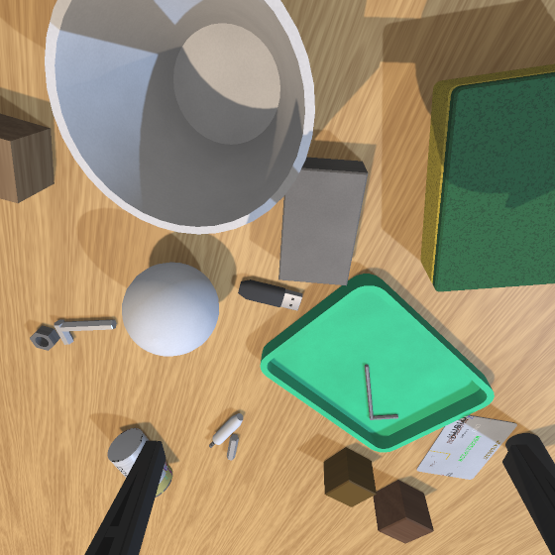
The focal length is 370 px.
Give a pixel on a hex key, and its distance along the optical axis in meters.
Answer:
[370,399], 0.287 meters

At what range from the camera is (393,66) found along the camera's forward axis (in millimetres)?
172

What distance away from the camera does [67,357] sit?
0.966 feet

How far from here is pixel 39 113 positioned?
19.5cm

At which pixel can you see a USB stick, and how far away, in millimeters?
(270, 294), 238 millimeters

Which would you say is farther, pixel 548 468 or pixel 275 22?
pixel 548 468

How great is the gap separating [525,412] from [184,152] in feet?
1.038

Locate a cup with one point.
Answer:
(182, 105)

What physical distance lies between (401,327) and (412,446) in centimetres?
14.2

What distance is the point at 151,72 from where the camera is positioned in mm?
158

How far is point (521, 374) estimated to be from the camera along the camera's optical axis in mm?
269

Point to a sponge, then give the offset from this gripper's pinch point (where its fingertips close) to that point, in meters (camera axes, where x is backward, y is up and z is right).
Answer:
(491,181), offset (-0.060, 0.093, 0.080)

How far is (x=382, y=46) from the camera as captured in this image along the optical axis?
16.8 cm

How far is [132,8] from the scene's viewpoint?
12.2cm

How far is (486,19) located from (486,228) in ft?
0.300

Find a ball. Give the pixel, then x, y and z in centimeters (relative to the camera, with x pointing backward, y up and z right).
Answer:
[170,309], at (-19.6, -1.7, -5.7)

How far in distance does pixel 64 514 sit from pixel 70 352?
291mm

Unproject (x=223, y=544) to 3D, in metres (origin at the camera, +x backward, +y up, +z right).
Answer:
(-0.457, -0.334, -0.067)

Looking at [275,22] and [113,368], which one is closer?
[275,22]

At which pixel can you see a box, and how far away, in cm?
(321,221), 19.1 cm

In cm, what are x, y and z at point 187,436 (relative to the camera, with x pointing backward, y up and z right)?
(-34.0, -14.8, -8.4)

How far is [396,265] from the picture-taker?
0.749 feet

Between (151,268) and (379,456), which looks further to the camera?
(379,456)
